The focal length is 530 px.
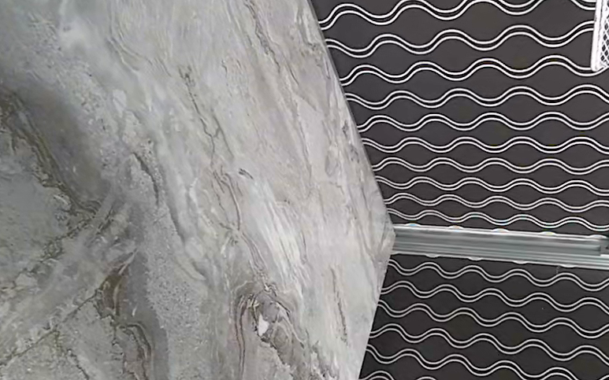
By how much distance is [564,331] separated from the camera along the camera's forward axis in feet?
2.457

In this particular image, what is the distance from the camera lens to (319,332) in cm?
65.8

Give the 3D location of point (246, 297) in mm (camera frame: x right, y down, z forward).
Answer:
(-52, 99, 523)

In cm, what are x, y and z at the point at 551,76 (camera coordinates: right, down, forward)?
(30.7, -13.2, 63.2)

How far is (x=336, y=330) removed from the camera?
70.5cm

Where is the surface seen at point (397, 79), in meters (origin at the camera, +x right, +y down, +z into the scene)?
(0.129, -0.134, 0.718)

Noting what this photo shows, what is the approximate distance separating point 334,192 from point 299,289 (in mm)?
136

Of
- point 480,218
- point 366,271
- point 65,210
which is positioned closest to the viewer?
point 65,210

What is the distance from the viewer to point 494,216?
84.9 cm

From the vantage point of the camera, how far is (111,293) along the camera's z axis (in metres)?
0.386

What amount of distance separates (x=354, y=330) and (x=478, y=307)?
9.07 inches

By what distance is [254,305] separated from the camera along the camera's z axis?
1.750 feet

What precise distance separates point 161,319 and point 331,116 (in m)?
0.344

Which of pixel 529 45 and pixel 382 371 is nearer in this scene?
pixel 529 45

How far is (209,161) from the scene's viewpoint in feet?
1.568

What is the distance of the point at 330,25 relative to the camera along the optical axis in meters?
0.694

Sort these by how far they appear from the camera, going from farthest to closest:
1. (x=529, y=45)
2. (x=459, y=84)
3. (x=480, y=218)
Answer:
1. (x=480, y=218)
2. (x=459, y=84)
3. (x=529, y=45)

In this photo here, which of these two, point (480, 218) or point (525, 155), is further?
point (480, 218)

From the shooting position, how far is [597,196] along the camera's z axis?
2.399ft

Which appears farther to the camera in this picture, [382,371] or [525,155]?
[382,371]

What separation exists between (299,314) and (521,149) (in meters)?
0.386

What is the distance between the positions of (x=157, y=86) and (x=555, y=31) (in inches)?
17.15

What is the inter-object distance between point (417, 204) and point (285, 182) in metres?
0.375
